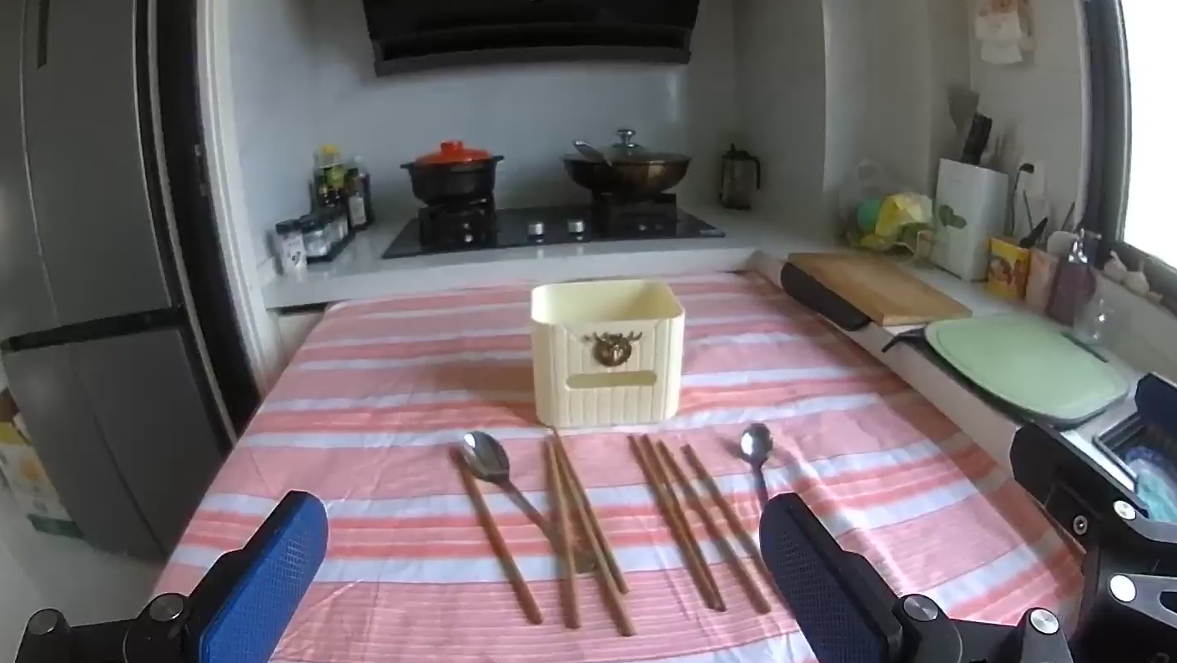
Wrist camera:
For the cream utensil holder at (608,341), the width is 15.6 centimeters.
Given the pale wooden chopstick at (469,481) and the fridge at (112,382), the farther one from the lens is the fridge.
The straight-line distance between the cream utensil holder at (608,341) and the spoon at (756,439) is 18.4 centimeters.
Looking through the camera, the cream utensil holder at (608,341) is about 51.2 centimeters away.
